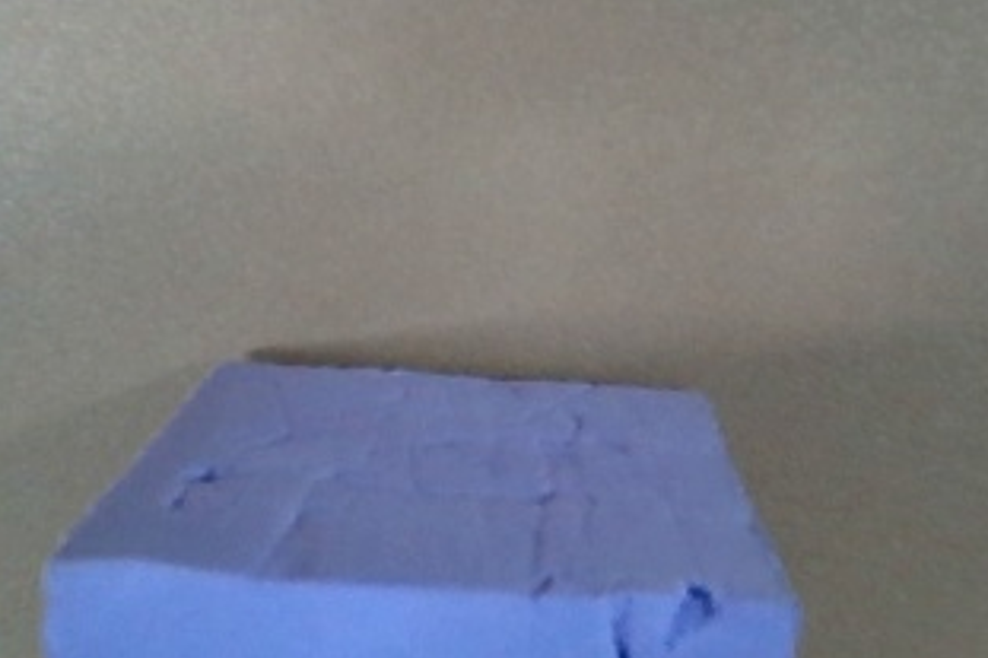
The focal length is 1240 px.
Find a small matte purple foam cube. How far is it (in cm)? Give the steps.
Pixel: (373, 605)
Opposite edges: (49, 654), (767, 540)
Size in the image = sqrt((767 - 49)**2 + (654 - 540)**2) = 727 px
Physical size ~ 6.3 cm
Depth = focal length * physical size / size in the image = 1240 * 6.3 / 727 = 10.7 cm
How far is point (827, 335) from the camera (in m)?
0.16
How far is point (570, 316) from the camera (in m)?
0.16
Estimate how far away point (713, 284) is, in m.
0.16
